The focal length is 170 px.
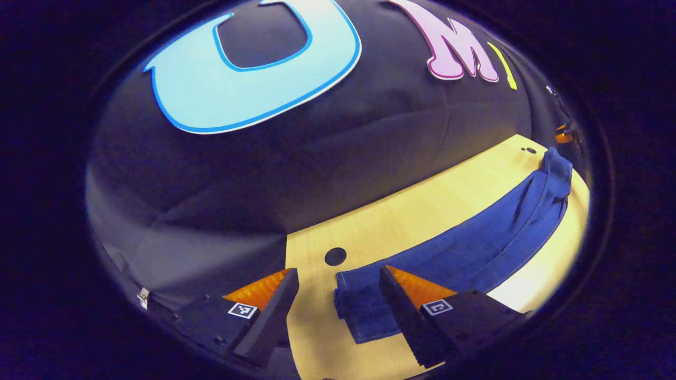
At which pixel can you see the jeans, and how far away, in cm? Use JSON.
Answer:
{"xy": [475, 248], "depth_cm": 22.8}

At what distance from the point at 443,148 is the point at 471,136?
0.12 m

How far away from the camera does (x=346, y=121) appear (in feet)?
0.75

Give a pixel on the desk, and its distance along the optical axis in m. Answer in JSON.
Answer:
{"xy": [390, 221], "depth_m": 0.391}

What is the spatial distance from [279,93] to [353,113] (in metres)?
0.11

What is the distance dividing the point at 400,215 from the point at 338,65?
0.38 metres

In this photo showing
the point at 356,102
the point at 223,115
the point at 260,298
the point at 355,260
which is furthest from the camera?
the point at 355,260

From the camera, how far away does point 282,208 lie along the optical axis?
354mm

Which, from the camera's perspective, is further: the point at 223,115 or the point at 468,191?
the point at 468,191

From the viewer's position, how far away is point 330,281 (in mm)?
314

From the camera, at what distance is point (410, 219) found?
1.218 ft

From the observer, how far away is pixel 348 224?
0.44 metres

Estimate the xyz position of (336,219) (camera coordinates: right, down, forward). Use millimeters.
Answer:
(-3, 82, 471)

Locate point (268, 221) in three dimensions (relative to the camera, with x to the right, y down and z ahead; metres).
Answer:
(-0.169, 0.078, 0.380)

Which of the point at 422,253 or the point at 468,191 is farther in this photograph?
the point at 468,191

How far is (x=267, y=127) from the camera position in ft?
0.66

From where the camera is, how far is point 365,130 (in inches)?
9.84

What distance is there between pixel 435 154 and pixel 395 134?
153 millimetres

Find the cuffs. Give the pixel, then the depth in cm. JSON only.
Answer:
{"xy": [364, 306], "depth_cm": 23.4}

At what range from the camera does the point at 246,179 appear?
0.851 feet
